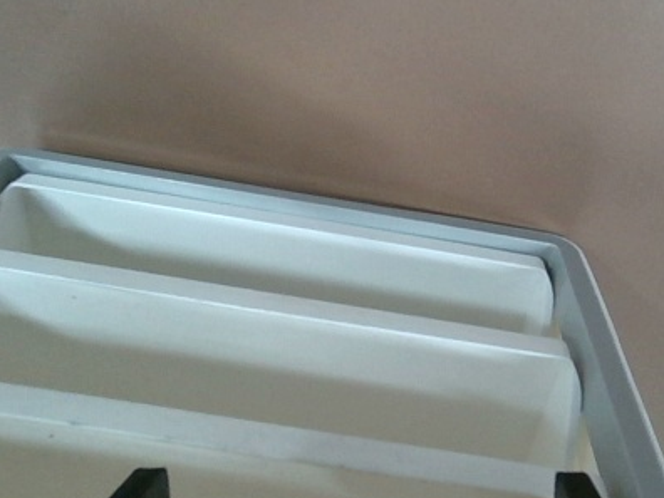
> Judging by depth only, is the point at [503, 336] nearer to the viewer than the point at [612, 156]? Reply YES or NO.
YES.
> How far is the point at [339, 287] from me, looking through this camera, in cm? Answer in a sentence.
The range from the camera to the point at [339, 287] is 31.7 centimeters.
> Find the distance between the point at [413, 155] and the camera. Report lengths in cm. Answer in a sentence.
The point at [413, 155] appears at a camera distance of 30.2 centimeters.
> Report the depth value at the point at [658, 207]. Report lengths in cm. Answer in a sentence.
The point at [658, 207] has a depth from the camera of 29.3 centimeters.
